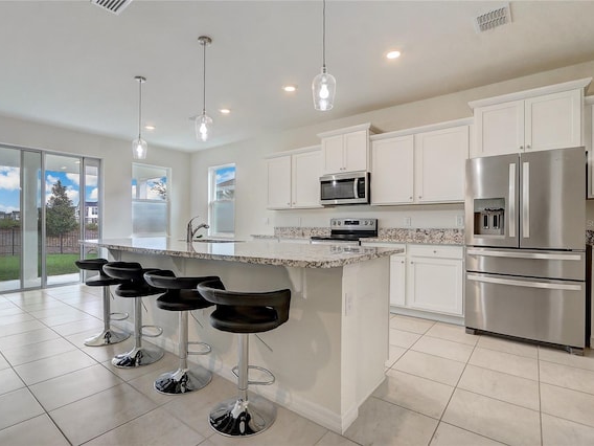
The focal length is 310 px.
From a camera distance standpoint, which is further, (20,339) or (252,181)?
(252,181)

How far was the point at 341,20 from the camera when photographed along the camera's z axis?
8.09ft

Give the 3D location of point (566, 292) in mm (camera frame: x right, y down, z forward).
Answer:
(2358, 610, 2789)

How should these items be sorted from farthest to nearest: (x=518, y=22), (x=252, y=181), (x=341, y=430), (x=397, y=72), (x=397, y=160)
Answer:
(x=252, y=181) → (x=397, y=160) → (x=397, y=72) → (x=518, y=22) → (x=341, y=430)

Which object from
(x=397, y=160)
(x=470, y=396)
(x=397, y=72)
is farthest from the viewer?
(x=397, y=160)

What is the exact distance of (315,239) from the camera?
4453 millimetres

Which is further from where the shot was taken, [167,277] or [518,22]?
[518,22]

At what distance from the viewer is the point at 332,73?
333cm

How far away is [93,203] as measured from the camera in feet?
18.5

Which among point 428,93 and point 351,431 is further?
point 428,93

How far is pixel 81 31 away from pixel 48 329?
115 inches

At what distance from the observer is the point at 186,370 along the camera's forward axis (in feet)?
7.14

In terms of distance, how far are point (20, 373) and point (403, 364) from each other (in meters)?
2.94

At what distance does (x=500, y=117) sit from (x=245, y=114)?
3209 millimetres

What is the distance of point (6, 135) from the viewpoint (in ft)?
15.2

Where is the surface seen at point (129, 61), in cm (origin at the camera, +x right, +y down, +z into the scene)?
(-166, -160, 304)

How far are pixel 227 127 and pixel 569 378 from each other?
16.7 feet

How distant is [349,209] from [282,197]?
45.0 inches

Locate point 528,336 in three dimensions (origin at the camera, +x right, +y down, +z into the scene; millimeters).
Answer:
(2131, 1046, 2922)

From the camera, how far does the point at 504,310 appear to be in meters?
3.03

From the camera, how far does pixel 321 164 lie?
4561 mm

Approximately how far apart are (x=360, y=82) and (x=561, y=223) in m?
2.38

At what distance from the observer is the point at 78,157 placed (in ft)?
17.9
